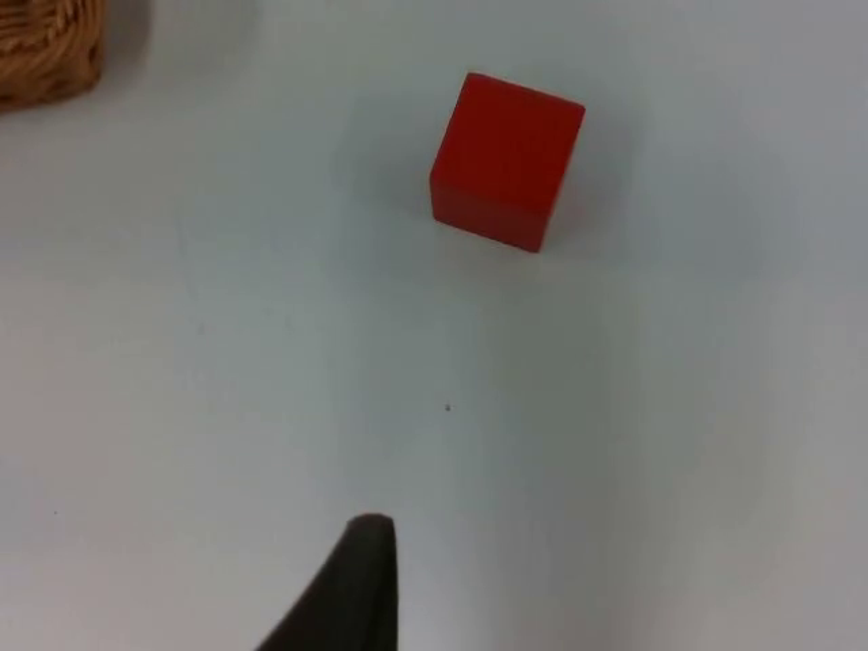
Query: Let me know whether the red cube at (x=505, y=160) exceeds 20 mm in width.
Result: Yes
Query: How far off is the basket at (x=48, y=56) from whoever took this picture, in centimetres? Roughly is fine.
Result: Roughly 32 cm from the viewpoint.
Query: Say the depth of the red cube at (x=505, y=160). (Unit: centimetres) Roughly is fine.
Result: Its depth is about 32 cm.
